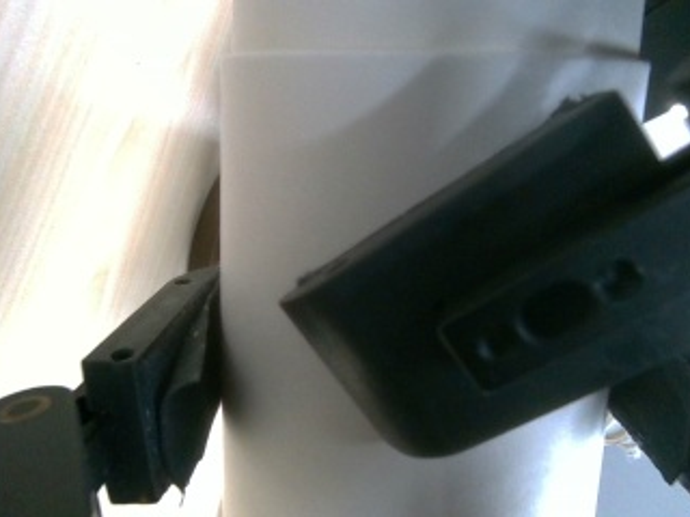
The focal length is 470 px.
Estimate the real-world distance between the spot at column 9, row 26 and the spot at column 525, row 470. Roughly is fine. Say it as you would aloud.
=> fourteen centimetres
Say how far the spot at column 156, row 386 is from the spot at column 223, row 173. Roughly is fine. Say it as you would aloud.
=> three centimetres
How much distance separates the camera from the spot at column 525, row 470? Roughly is fine. Say it as you would aloud.
=> seven centimetres
